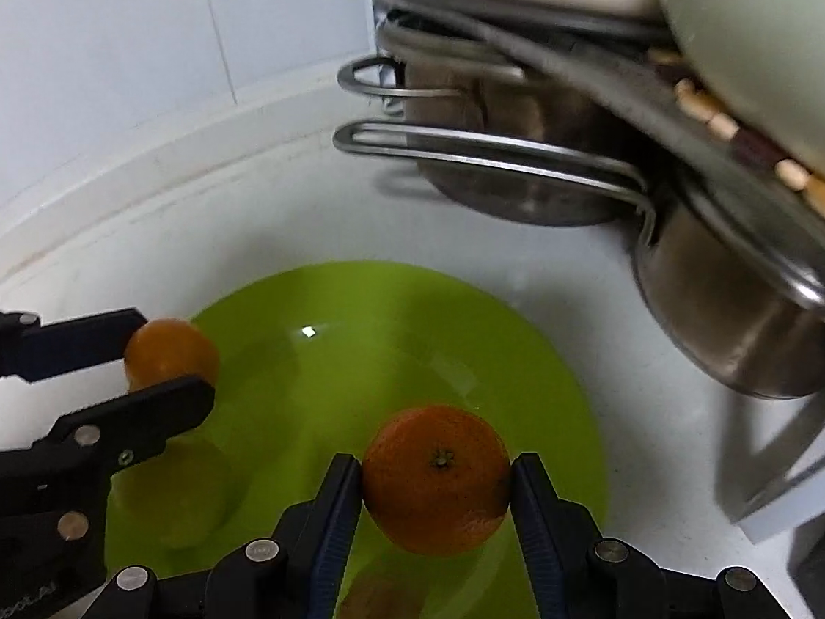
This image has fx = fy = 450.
Prompt: Of two statements, 'the green fruit at (x=174, y=496) is left of the centre' and 'the green fruit at (x=174, y=496) is right of the centre', which is false, the second or the first?
Response: the second

Prompt: Should I advise someone starting from the green fruit at (x=174, y=496) to search to the right in the image for the small orange at (x=435, y=466)?
Response: yes

